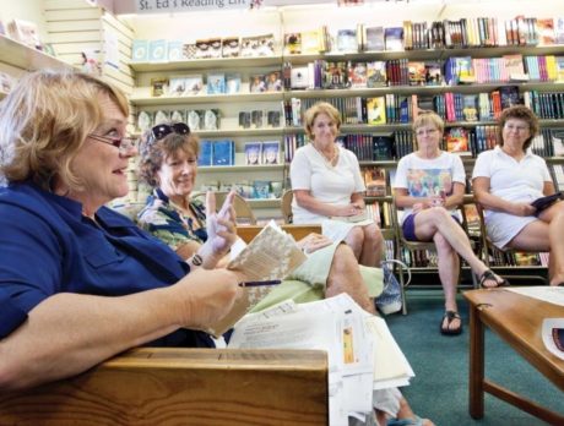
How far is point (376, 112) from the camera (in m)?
3.832
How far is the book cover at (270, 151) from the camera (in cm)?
407.4
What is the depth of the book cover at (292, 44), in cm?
391.2
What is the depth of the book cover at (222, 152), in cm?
410.2
